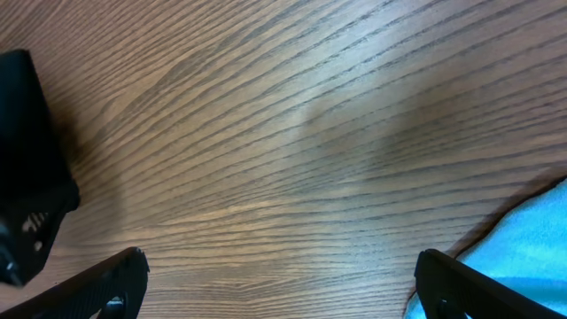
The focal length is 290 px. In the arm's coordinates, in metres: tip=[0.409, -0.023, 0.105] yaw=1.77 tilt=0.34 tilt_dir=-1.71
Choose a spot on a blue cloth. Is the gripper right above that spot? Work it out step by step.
Blue cloth: at (518, 256)
Spot straight below the gripper: (333, 161)
Error right in the image ≈ 0.114 m
Error up in the image ≈ -0.046 m
Image right, in the arm's axes = (cos(yaw), sin(yaw)) = (cos(1.77), sin(1.77)) = (-0.198, 0.980)
Image up, in the arm's axes = (-sin(yaw), cos(yaw)) = (-0.980, -0.198)
Move = error right · image right + error up · image up = 0.114 · (-0.198, 0.980) + (-0.046) · (-0.980, -0.198) = (0.023, 0.121) m
New position = tip + move = (0.409, -0.023) + (0.023, 0.121) = (0.432, 0.098) m
Length of the move = √(0.023² + 0.121²) = 0.123 m
Lined up (within 0.02 m)? 0.123 ≥ 0.02, so no
